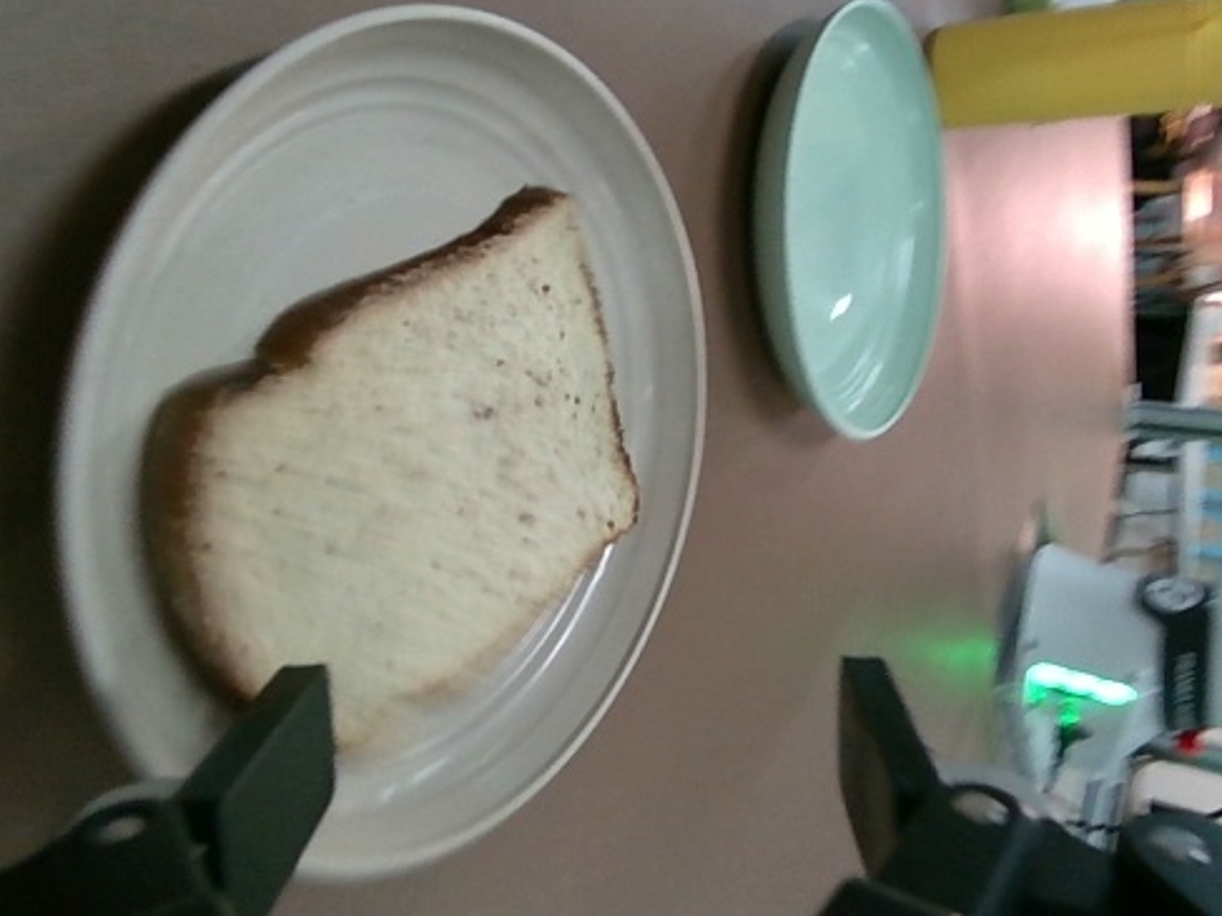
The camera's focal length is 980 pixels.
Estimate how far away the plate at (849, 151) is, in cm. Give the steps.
True size ≈ 19.6 cm
Edges: (842, 9), (857, 438)
Apparent size = √((857 - 842)² + (438 - 9)²) = 429 px
Distance = focal length × true size / apparent size = 980 × 19.6 / 429 = 44.8 cm
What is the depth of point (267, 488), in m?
0.199
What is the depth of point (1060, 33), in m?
0.551
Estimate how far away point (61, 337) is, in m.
0.179
